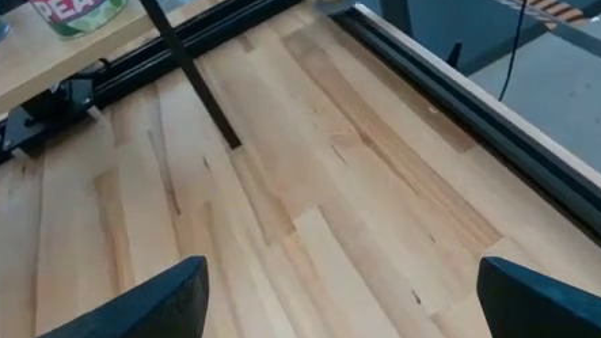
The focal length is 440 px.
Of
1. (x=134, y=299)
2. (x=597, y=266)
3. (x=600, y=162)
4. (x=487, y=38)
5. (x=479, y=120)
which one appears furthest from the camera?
(x=487, y=38)

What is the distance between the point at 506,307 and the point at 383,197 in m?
0.247

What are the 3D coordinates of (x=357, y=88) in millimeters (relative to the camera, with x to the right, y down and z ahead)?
(57, -78, 439)

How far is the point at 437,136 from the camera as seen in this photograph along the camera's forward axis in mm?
362

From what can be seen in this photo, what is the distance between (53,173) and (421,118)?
1.371ft

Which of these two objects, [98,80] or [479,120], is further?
[98,80]

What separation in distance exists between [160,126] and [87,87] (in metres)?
0.145

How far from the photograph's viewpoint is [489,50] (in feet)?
5.691

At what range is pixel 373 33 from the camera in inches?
18.76

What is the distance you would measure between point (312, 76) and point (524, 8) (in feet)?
5.677

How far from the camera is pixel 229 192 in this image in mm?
399

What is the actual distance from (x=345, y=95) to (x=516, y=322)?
0.363 metres

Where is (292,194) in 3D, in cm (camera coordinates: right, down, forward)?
(-0.7, 2.2, 37.1)

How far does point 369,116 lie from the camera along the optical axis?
0.406m

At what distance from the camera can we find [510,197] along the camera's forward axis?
30.2cm

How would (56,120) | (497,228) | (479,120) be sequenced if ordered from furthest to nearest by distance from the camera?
(56,120), (479,120), (497,228)

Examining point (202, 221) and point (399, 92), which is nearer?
point (202, 221)

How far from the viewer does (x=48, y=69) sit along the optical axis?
0.321 metres

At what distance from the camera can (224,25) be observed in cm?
58.8

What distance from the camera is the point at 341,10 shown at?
0.514 metres

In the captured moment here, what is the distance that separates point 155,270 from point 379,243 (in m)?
0.187

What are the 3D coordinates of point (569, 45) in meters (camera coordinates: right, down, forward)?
(0.987, -0.452, 1.614)

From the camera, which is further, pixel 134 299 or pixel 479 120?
pixel 479 120
